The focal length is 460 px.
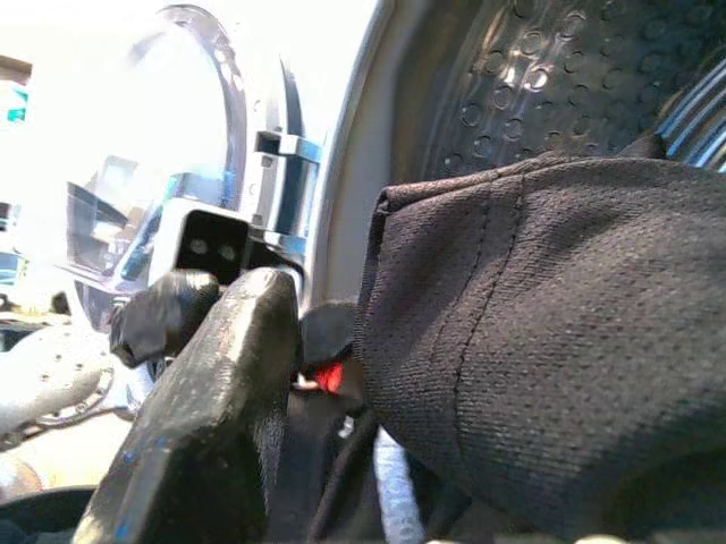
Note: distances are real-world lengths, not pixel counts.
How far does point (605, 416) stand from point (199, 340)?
0.060m

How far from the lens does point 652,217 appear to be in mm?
75

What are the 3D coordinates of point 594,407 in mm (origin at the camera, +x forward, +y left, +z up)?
(61, -31, -19)

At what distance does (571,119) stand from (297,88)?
0.332 m

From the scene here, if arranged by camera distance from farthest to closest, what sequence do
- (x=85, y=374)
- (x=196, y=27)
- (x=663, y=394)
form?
(x=196, y=27), (x=85, y=374), (x=663, y=394)

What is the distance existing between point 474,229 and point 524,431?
3.9cm

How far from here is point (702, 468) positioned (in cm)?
6.0

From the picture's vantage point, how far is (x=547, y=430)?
6.2cm

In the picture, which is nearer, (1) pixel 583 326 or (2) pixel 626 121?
(1) pixel 583 326

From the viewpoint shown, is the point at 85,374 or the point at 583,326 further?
the point at 85,374

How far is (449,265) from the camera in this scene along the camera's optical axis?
8.8cm

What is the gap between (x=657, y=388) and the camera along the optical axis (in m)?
0.060

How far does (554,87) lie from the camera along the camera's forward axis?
495 millimetres

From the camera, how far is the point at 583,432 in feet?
0.201

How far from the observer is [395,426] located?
8.5 cm

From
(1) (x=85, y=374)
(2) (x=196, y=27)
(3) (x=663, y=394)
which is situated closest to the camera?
(3) (x=663, y=394)

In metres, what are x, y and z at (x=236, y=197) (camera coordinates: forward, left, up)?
(0.372, 0.103, 0.055)

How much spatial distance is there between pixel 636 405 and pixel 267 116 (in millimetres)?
338

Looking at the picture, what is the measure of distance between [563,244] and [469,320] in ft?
0.068

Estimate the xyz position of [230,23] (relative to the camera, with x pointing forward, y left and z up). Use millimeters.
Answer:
(382, 111, 204)

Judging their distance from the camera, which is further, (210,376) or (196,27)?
(196,27)

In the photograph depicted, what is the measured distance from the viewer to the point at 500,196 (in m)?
0.087

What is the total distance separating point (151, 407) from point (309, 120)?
1.034 feet
